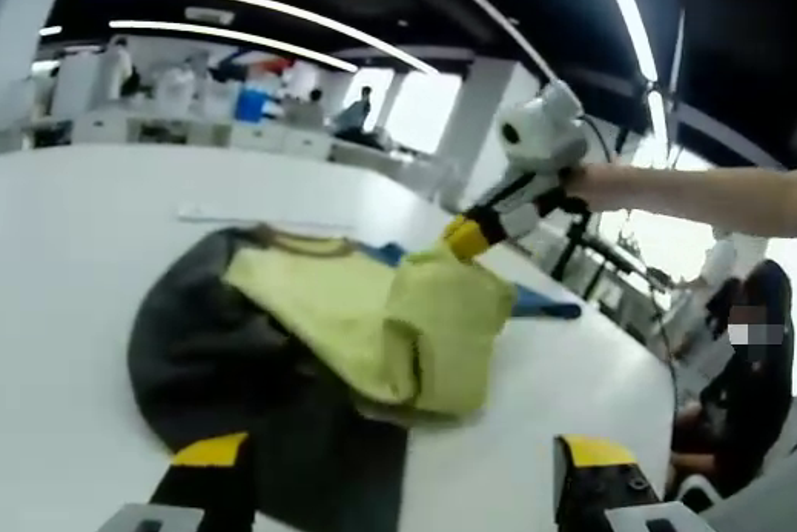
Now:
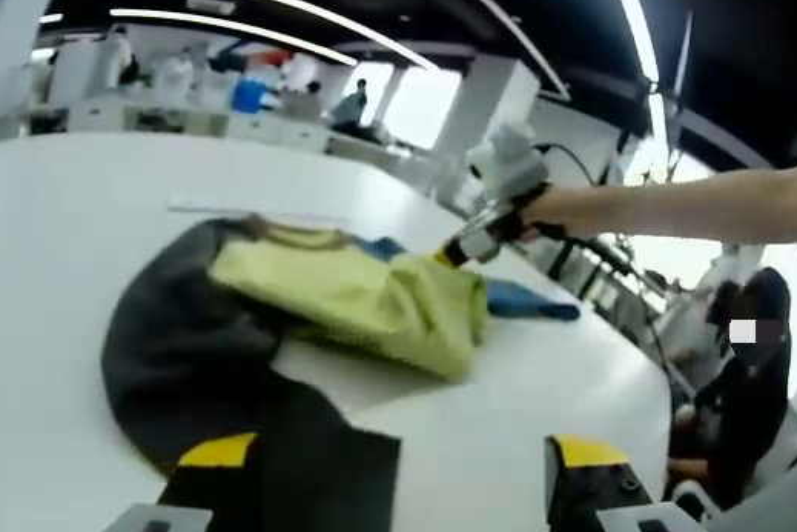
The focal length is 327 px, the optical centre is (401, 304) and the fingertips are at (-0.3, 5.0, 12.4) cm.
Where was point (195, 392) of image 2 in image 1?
[216, 390]
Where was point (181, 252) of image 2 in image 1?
[196, 261]
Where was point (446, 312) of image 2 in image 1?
[455, 309]
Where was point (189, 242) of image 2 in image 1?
[203, 251]
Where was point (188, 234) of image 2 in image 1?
[201, 243]
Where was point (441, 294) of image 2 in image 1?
[451, 291]
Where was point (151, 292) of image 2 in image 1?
[170, 298]
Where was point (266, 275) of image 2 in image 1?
[277, 281]
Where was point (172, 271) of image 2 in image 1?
[189, 278]
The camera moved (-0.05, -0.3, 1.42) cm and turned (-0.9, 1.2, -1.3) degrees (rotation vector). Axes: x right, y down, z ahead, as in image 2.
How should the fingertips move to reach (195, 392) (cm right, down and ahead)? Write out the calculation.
Match in image 1: (216, 390)
Lens distortion: too large to triangulate
Depth ≈ 14.3 cm
Right of the camera ≈ -10.8 cm
Down from the camera ≈ 4.7 cm
Offset = (right, down, depth) − fingertips = (-10.8, 4.7, 14.3) − (-0.3, 5.0, 12.4) = (-10.5, -0.3, 1.9) cm
Between the fingers? no
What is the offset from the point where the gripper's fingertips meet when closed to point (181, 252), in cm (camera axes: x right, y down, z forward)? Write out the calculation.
Match in image 1: (196, 261)
Lens distortion: too large to triangulate
Depth ≈ 22.4 cm
Right of the camera ≈ -18.1 cm
Down from the camera ≈ -4.2 cm
Offset = (right, down, depth) − fingertips = (-18.1, -4.2, 22.4) − (-0.3, 5.0, 12.4) = (-17.8, -9.2, 10.0) cm
Between the fingers? no
